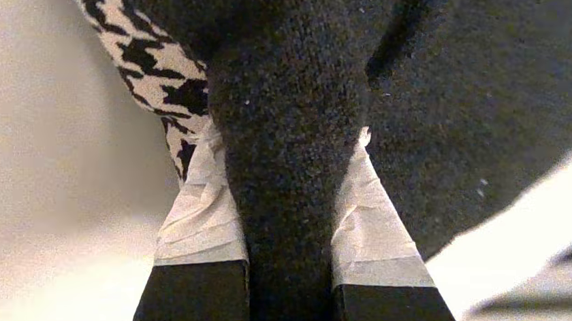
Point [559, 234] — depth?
Approximately 44.7 centimetres.

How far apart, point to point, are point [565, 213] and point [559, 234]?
Best guess: 3.2 centimetres.

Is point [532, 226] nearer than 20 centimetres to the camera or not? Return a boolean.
false

